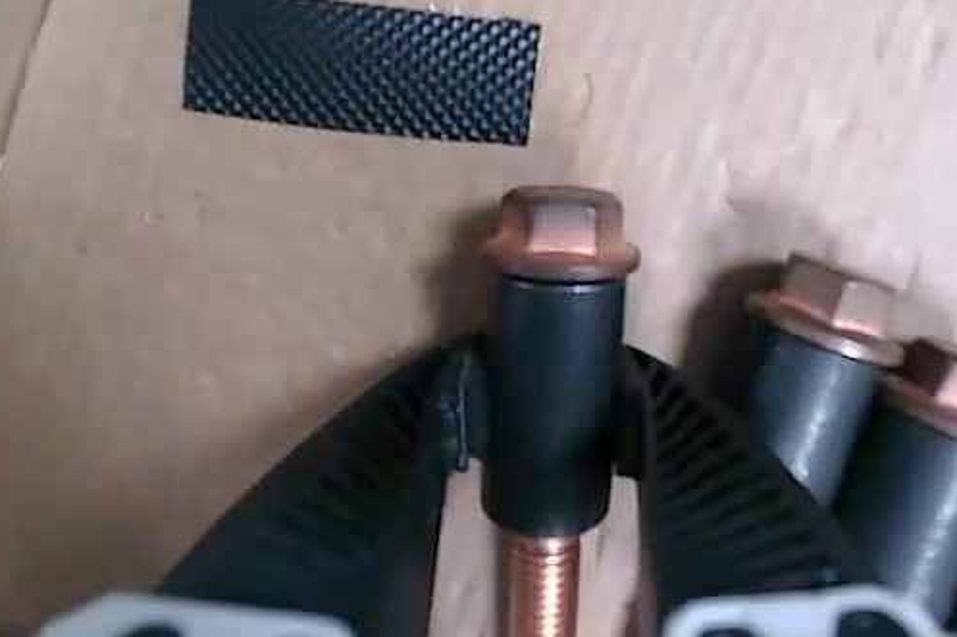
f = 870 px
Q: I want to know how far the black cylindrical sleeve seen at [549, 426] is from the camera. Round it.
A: 12 centimeters
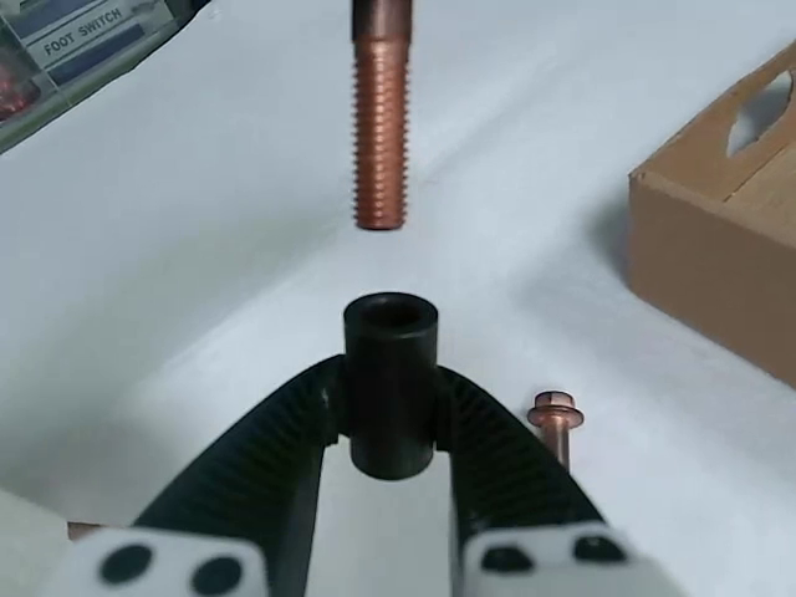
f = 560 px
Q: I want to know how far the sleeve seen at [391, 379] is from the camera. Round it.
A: 12 centimeters
